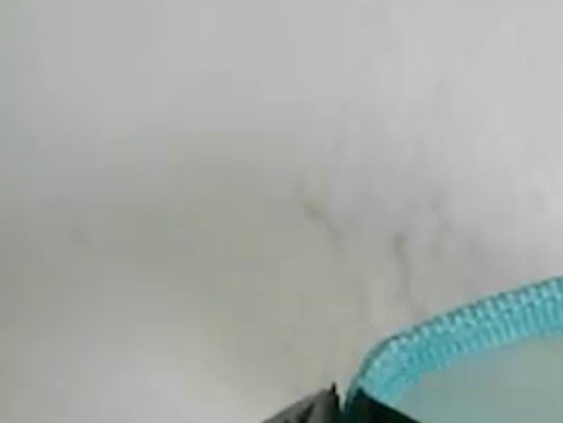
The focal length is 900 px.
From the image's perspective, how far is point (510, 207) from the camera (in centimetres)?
30.2

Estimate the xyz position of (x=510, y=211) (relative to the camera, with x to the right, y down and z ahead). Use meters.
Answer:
(0.078, 0.000, 0.302)

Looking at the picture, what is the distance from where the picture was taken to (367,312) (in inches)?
11.89

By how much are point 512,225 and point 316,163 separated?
70 millimetres

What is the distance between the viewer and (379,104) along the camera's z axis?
310 millimetres

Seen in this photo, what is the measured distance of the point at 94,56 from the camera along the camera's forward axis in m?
0.320

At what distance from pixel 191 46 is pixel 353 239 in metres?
0.088

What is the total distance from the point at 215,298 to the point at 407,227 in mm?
69

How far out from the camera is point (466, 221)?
30.3 cm

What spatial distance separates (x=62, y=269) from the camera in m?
0.313

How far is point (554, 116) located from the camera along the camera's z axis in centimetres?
30.4

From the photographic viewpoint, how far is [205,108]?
31.5 cm

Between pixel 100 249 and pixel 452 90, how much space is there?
0.132 meters

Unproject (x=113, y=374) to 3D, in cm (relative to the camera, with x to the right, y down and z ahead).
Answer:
(-5.5, 5.4, 30.7)

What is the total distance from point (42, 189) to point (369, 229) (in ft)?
0.367

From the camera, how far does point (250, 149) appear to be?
0.312 meters

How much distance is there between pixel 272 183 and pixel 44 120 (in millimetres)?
81

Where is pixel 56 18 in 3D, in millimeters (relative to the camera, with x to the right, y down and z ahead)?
(-77, -67, 323)
